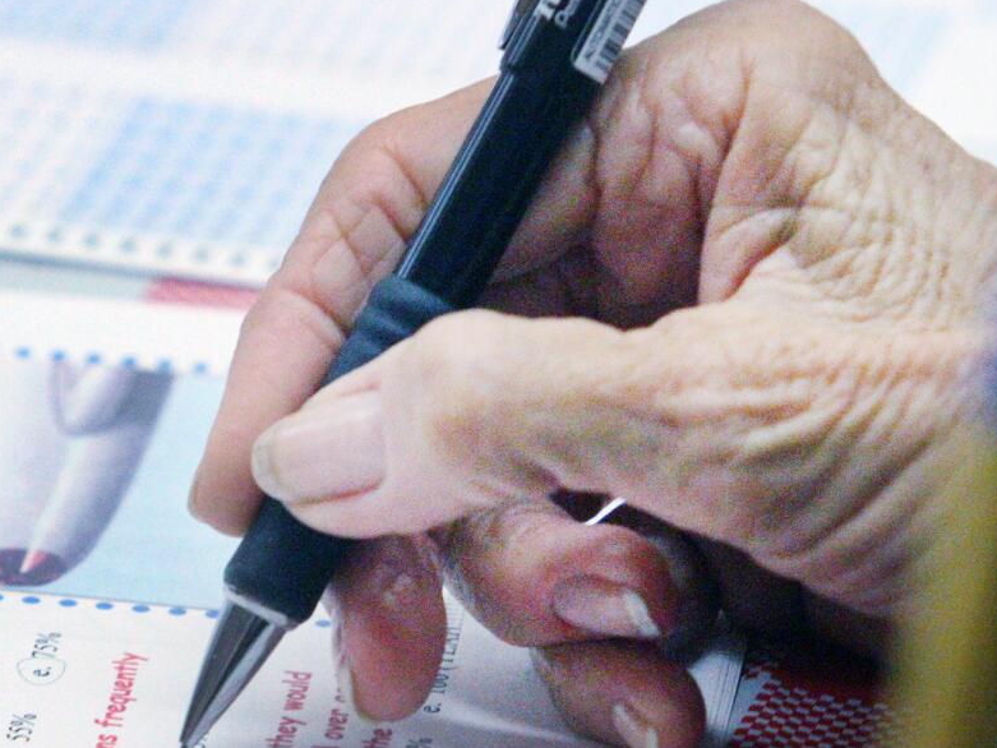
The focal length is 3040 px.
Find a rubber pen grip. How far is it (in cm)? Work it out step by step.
Position in the image: (278, 534)
Edges: (266, 606), (404, 278)
Size in pixels = √((404 - 266)² + (606 - 278)²) = 356 px
Real size ≈ 3.7 cm
Depth = focal length · real size / size in pixels = 3040 · 3.7 / 356 = 31.6 cm
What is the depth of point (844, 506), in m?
0.308
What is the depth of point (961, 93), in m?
0.436
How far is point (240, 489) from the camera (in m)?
0.324
